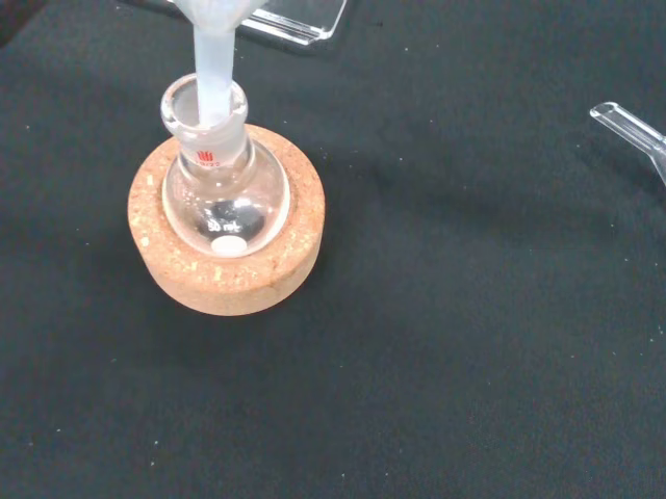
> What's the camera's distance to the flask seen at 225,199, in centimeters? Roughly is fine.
approx. 24 centimeters
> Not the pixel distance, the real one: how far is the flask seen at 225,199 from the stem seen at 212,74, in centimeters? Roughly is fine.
approx. 6 centimeters
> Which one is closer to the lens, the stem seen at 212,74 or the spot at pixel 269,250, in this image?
the stem seen at 212,74
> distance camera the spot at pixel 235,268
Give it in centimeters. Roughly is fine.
approx. 25 centimeters
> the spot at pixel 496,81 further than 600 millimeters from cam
no
